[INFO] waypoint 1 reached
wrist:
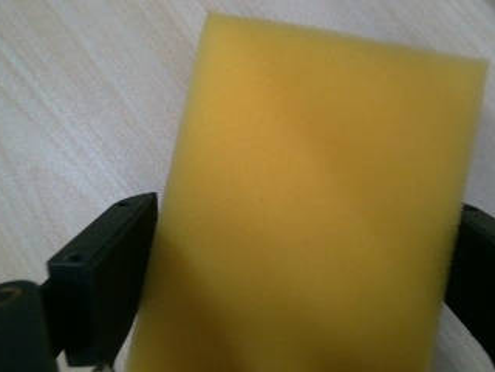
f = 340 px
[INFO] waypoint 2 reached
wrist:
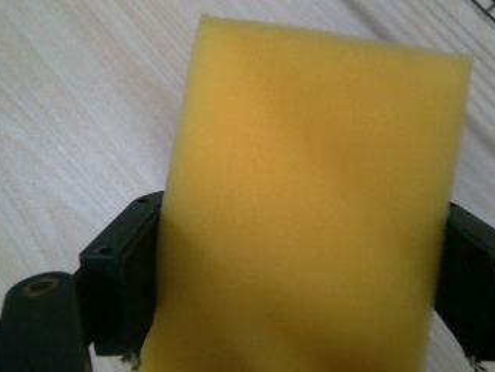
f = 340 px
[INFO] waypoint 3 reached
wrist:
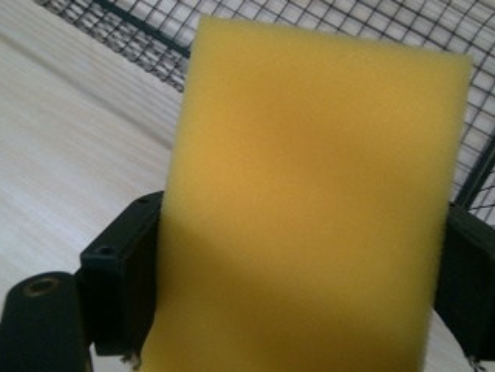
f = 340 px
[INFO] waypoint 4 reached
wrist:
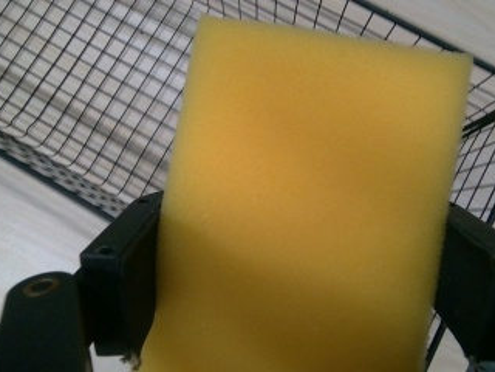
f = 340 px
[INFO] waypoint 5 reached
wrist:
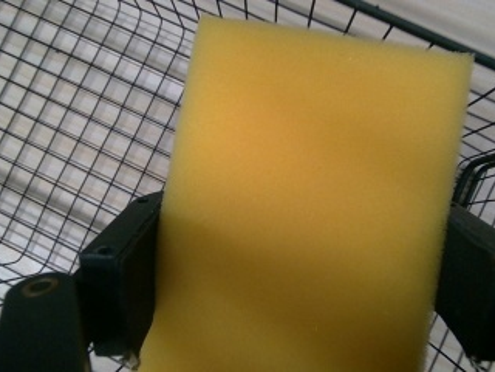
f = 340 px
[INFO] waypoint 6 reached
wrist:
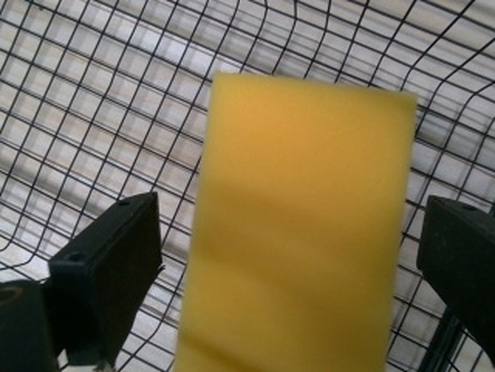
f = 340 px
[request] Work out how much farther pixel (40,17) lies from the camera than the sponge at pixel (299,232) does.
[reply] approximately 5.4 cm
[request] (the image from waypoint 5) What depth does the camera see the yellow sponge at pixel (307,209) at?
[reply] approximately 7.7 cm
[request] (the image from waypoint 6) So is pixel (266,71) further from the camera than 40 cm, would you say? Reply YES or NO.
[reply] NO
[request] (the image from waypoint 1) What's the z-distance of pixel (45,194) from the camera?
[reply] approximately 11.8 cm
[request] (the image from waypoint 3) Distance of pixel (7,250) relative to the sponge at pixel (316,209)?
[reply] approximately 22.2 cm
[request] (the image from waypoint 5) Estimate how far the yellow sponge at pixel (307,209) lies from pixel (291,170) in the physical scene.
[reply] approximately 1.0 cm
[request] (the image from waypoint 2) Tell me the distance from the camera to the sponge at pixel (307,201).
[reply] approximately 7.7 cm
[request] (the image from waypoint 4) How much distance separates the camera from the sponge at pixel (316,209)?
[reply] approximately 7.6 cm
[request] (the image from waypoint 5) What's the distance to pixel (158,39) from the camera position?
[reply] approximately 18.1 cm
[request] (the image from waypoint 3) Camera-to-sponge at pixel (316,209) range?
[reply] approximately 7.6 cm
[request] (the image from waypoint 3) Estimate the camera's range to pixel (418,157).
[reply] approximately 7.4 cm
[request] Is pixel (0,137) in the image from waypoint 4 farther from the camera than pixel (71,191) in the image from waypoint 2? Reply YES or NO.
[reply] YES
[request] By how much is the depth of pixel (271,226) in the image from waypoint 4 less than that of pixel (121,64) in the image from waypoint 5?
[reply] 10.4 cm
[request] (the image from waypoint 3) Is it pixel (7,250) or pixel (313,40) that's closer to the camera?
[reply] pixel (313,40)
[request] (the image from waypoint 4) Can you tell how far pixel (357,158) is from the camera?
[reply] approximately 7.5 cm
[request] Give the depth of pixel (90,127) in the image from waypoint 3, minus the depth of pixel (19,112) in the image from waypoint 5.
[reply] 4.0 cm
